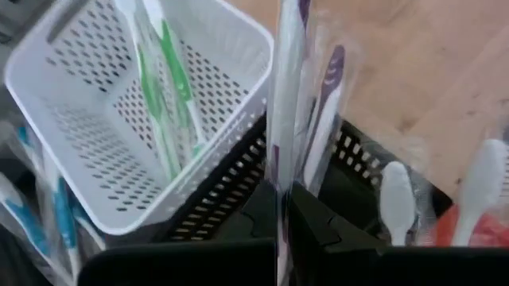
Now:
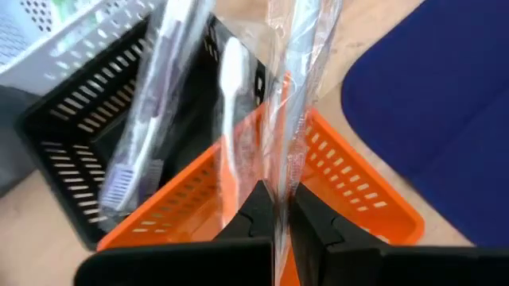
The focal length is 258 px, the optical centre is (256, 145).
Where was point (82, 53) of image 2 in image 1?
[198, 179]
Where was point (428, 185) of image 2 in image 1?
out of view
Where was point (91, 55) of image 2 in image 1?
[205, 176]
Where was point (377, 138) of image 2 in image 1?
out of view
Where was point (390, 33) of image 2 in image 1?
out of view
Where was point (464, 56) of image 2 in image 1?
out of view
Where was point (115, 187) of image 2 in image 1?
out of view
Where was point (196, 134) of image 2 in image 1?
hidden
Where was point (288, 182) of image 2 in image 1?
moved
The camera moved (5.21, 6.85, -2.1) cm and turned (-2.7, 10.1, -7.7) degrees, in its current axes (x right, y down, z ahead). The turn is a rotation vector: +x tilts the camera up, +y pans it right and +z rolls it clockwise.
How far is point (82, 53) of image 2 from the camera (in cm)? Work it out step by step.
Match in image 1: (198, 179)
Lens distortion: small
Corrected for the turn = (198, 179) rotated by (2.7, -10.1, 7.7) degrees = (145, 157)
Parallax in y = 157 - 53 = 104 px
Pixels from centre = 157 - 145 = 12 px
Depth = (focal length × move down - pixels from centre × move ahead) / parallax = (258 × 6.85 - 12 × (-2.1)) / 104 = (1767.3 - (-25.2)) / 104 = 1792.5 / 104 = 17.2 cm
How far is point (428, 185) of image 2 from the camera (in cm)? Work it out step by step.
Match in image 1: out of view, so can't triangulate
Depth by eye ≈ 19.3 cm
